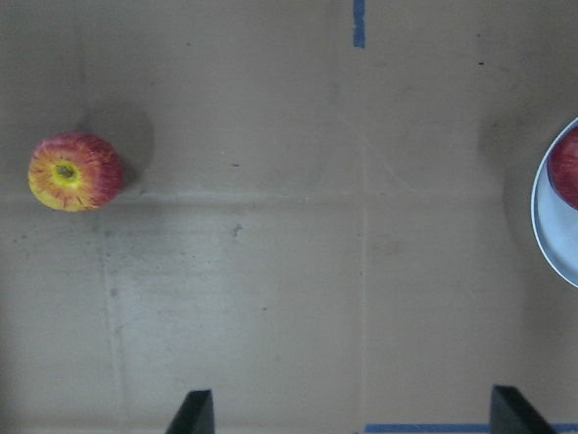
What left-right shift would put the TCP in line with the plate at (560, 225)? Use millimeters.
For the plate at (560, 225): 213 mm to the right.
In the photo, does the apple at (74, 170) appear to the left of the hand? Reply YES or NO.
YES.
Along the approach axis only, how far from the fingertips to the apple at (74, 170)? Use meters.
0.218 m in the pointing direction.
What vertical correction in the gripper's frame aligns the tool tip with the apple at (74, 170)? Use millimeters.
The up/down move of the end effector in its own frame that lines it up with the apple at (74, 170) is 89 mm up.
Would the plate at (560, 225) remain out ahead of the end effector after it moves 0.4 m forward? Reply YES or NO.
NO.
